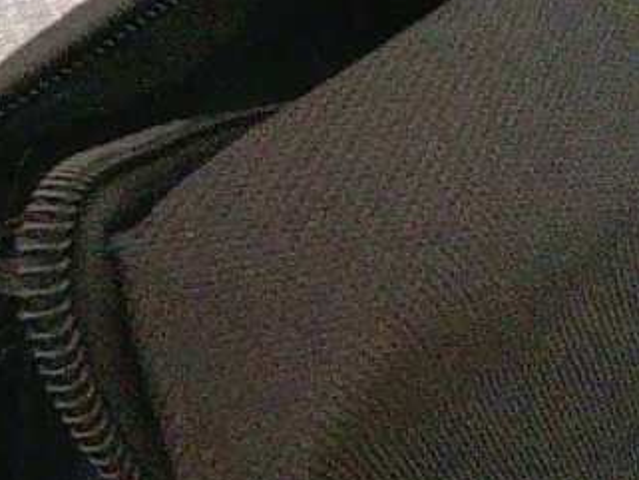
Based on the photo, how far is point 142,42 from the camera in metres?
0.101

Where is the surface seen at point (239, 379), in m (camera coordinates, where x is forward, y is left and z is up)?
(0.085, 0.009, -0.015)

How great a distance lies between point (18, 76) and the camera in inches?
3.43

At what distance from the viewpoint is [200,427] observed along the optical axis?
0.079m

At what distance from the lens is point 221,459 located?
79 mm

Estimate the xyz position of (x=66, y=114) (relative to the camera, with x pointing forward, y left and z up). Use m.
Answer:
(0.099, 0.033, 0.016)

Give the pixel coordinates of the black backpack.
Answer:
[506, 265]

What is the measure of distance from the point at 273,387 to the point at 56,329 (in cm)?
2.5

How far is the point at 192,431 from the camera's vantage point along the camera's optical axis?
0.079 meters

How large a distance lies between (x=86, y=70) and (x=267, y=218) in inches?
1.14

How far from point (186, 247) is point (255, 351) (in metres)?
0.014

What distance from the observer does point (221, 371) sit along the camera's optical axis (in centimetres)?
8.4

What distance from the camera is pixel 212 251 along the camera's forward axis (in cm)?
8.9

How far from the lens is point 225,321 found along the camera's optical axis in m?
0.087
